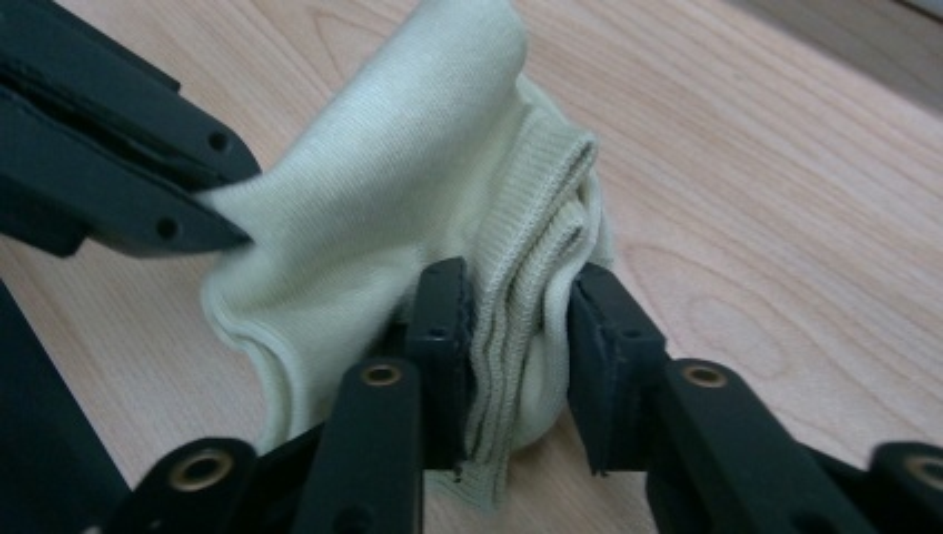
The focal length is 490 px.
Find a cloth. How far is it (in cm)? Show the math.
Position in the image: (434, 172)
Edges: (233, 185), (574, 274)
Size in the image = √((574 - 233)² + (274 - 185)²) = 352 px
True size ≈ 5.5 cm
Depth = focal length · true size / size in the image = 490 · 5.5 / 352 = 7.7 cm
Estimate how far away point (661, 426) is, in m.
0.065
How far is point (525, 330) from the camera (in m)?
0.083
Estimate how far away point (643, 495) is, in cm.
10.4
